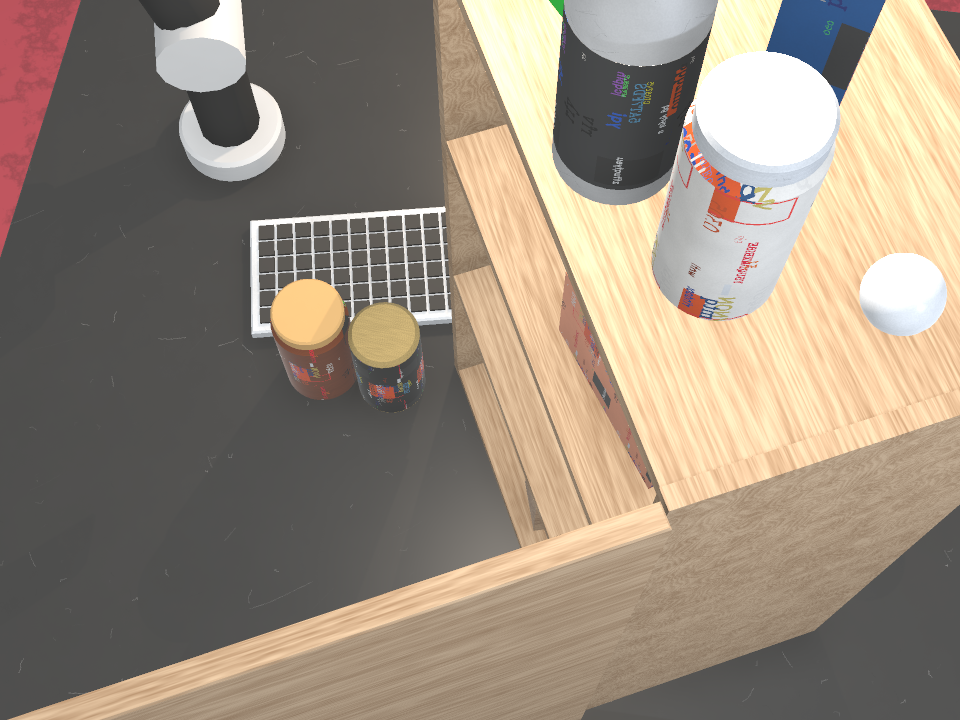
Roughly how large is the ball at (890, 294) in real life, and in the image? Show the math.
Real size ~ 3.8 cm
Endpoints: (859, 294), (946, 294)
Apparent size = 946 - 859 = 87 px
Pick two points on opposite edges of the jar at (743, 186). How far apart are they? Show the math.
Real size ~ 6.0 cm
Endpoints: (676, 156), (807, 215)
Apparent size = sqrt((807 - 676)**2 + (215 - 156)**2) = 144 px
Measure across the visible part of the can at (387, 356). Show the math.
Real size ~ 6.2 cm
Endpoints: (353, 361), (421, 353)
Apparent size = sqrt((421 - 353)**2 + (361 - 353)**2) = 68 px
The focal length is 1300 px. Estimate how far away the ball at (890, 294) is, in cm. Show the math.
Depth = focal length * real size / apparent size = 1300 * 3.8 / 87 = 56.8 cm
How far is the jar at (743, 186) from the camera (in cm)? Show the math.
Depth = focal length * real size / apparent size = 1300 * 6.0 / 144 = 54.2 cm
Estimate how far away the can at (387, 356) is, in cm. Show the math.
Depth = focal length * real size / apparent size = 1300 * 6.2 / 68 = 118.5 cm
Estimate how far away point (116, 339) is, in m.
1.316
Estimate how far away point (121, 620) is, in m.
1.204
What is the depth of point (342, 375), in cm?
124.9
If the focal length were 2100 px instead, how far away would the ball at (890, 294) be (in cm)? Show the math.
Depth = focal length * real size / apparent size = 2100 * 3.8 / 87 = 91.7 cm
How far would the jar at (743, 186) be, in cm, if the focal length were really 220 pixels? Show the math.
Depth = focal length * real size / apparent size = 220 * 6.0 / 144 = 9.2 cm
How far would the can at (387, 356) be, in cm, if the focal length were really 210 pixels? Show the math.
Depth = focal length * real size / apparent size = 210 * 6.2 / 68 = 19.1 cm
